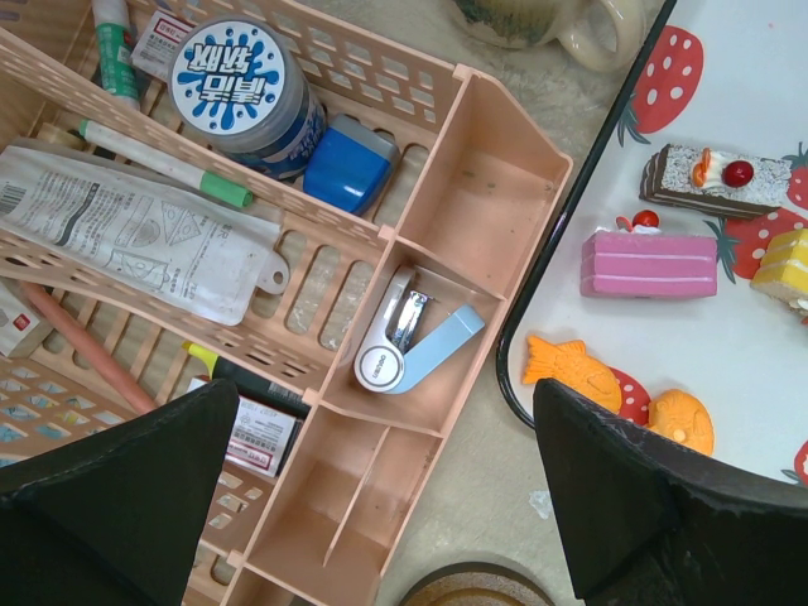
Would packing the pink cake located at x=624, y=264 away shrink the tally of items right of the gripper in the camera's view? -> yes
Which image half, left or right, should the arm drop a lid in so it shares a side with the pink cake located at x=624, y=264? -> right
